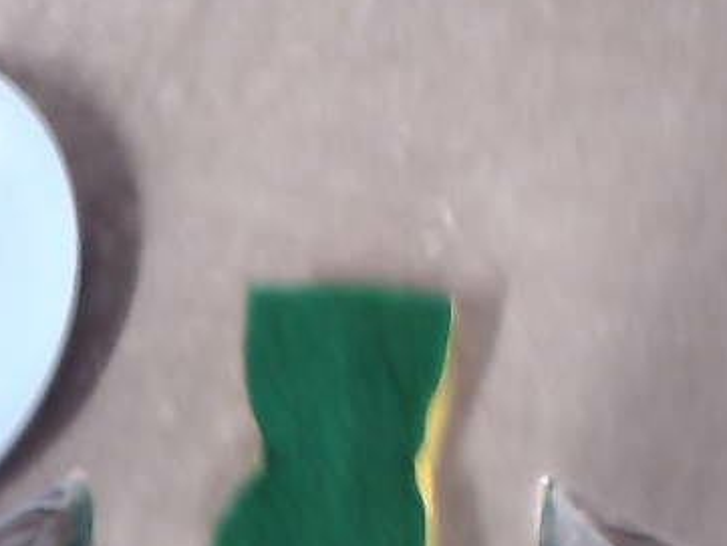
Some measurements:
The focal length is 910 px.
The distance between the lens and the surface at x=599, y=389 is 29 centimetres.
The estimated depth of the surface at x=210, y=125 from the camera is 36 centimetres.
The camera is separated from the surface at x=166, y=414 by 32 centimetres.
The camera is separated from the surface at x=500, y=319 by 30 centimetres.
The surface at x=200, y=250 has a depth from the camera of 34 centimetres.
The distance between the lens and the surface at x=454, y=13 is 36 centimetres.
The surface at x=236, y=69 is at a depth of 37 centimetres.
